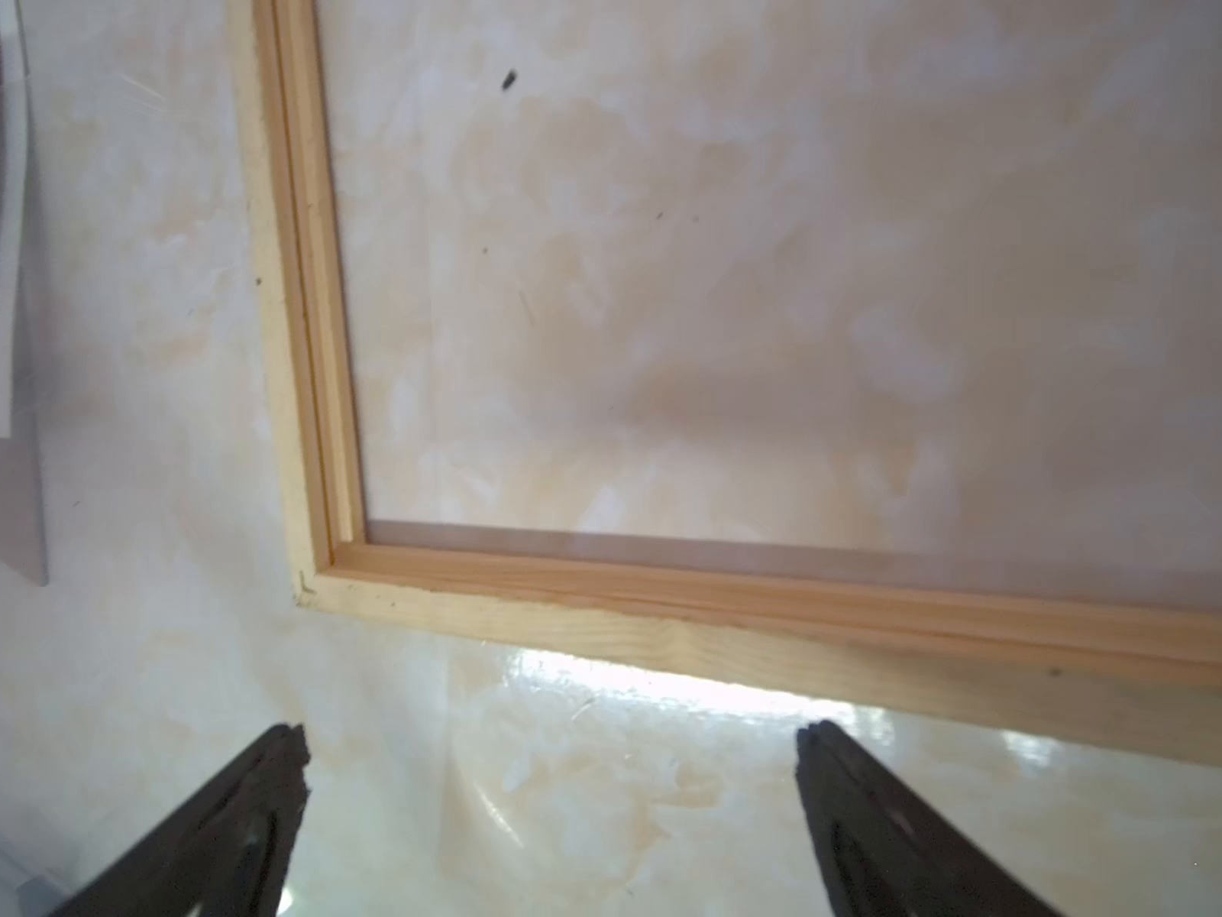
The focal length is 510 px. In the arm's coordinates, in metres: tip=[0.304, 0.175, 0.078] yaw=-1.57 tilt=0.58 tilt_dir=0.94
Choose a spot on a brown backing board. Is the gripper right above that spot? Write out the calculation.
Brown backing board: pixel (1145, 679)
Where the gripper would land: (624, 641)
Gap right in the image: about 0.099 m
Gap up in the image: about 0.013 m (as if seen from straight overhead; perspective puts the point's pixel below the landing spot)
Image right, in the arm's axes = (cos(yaw), sin(yaw)) = (cos(-1.57), sin(-1.57)) = (0.001, -1.000)
Image up, in the arm's axes = (-sin(yaw), cos(yaw)) = (1.000, 0.001)
Move = gap right * image right + gap up * image up = 0.099 * (0.001, -1.000) + 0.013 * (1.000, 0.001) = (0.013, -0.099) m
Target = tip + move = (0.304, 0.175) + (0.013, -0.099) = (0.317, 0.076) m
Distance to move = sqrt(0.013^2 + (-0.099)^2) = 0.100 m
Lined up (within 0.02 m)? 0.100 >= 0.02, so no
